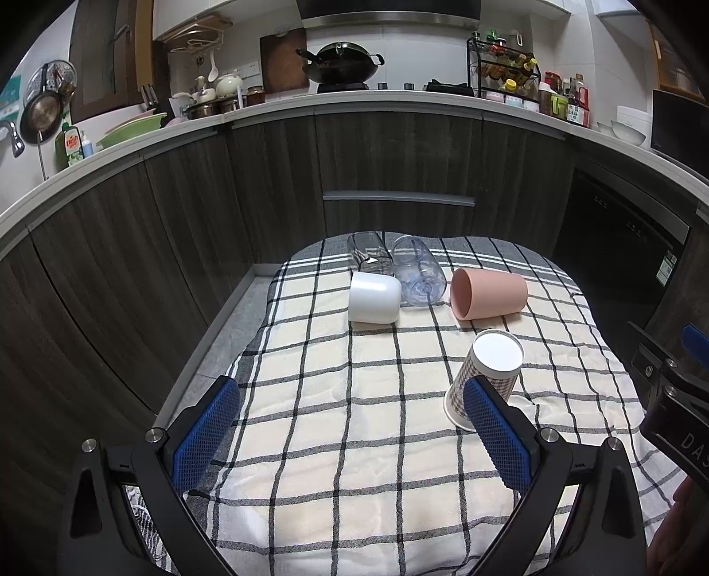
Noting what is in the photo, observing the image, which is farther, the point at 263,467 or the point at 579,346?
the point at 579,346

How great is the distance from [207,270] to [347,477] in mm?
915

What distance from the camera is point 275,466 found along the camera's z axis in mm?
225

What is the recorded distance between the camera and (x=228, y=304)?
42.17 inches

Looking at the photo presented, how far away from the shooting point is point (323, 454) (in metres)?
0.236

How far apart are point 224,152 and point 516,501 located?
1246 millimetres

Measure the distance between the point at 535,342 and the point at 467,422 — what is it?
0.178 metres

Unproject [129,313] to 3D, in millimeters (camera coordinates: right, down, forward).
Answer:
(-595, 36, 551)

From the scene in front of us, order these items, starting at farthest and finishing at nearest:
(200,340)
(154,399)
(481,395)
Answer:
1. (200,340)
2. (154,399)
3. (481,395)

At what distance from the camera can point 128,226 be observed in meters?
0.519

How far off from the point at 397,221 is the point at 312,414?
89.3 cm

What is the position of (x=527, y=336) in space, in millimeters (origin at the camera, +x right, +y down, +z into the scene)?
(256, 53, 333)

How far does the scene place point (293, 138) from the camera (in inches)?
33.82

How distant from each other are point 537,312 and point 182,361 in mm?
990

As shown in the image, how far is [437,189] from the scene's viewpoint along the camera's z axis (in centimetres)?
91.2

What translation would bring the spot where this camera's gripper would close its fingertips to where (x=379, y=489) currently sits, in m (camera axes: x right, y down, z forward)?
(0.026, 0.137, 0.074)

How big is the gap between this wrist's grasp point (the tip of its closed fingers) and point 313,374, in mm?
196

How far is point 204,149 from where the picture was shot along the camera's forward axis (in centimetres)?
76.3

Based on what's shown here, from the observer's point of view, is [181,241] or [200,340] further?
[200,340]

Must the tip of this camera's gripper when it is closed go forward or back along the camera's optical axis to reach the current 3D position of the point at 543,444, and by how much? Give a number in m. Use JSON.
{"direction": "back", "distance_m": 0.073}

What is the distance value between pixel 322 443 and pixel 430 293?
0.262 metres

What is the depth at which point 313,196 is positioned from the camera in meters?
1.005

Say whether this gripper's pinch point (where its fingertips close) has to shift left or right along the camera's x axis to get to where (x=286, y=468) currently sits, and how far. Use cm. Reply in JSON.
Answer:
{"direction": "left", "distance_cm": 6.3}

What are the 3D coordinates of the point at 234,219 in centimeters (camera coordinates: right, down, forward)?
(-49.5, -34.3, 105.0)

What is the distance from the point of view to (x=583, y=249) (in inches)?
27.63

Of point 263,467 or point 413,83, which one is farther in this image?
point 413,83

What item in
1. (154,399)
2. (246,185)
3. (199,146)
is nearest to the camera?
(154,399)
